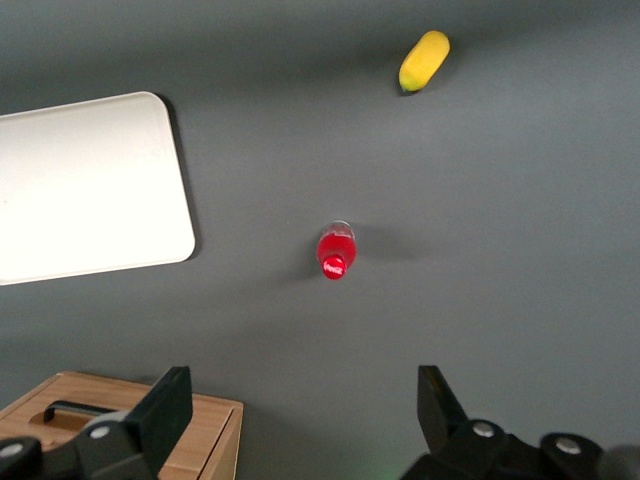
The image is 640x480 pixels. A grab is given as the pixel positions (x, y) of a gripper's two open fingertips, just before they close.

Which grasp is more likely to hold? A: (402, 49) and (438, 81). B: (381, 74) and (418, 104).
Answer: A

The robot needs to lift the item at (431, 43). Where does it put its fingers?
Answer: [[404, 49], [439, 77]]

